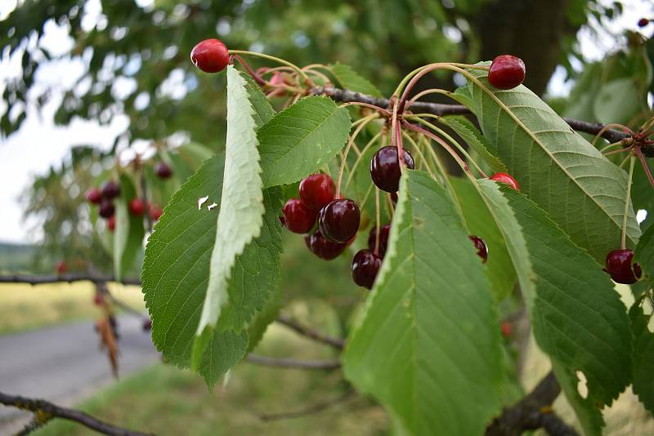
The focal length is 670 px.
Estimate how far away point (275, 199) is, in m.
0.31
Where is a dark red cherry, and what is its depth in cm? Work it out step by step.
Position in the image: (388, 167)
Opposite edges: (380, 189), (396, 148)
Apparent size = sqrt((396 - 380)^2 + (189 - 148)^2) = 44 px
Physical size ≈ 1.9 cm
Distance = focal length * physical size / apparent size = 670 * 1.9 / 44 = 28.9 cm
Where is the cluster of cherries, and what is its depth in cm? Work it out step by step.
Position in the image: (134, 204)
Opposite edges: (89, 202), (172, 175)
Apparent size = sqrt((172 - 89)^2 + (202 - 175)^2) = 87 px
Physical size ≈ 7.8 cm
Distance = focal length * physical size / apparent size = 670 * 7.8 / 87 = 60.1 cm
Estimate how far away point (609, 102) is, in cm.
54.5
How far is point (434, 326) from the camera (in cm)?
22.8
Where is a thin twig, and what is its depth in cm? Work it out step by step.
Position in the image: (454, 111)
Opposite edges: (311, 91), (628, 133)
Apparent size = sqrt((628 - 311)^2 + (133 - 91)^2) = 320 px
Physical size ≈ 16.6 cm
Distance = focal length * physical size / apparent size = 670 * 16.6 / 320 = 34.8 cm
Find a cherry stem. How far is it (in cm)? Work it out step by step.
Position in the image: (626, 205)
Opposite edges: (622, 249), (632, 156)
Apparent size = sqrt((632 - 622)^2 + (249 - 156)^2) = 94 px
Physical size ≈ 4.4 cm
Distance = focal length * physical size / apparent size = 670 * 4.4 / 94 = 31.4 cm
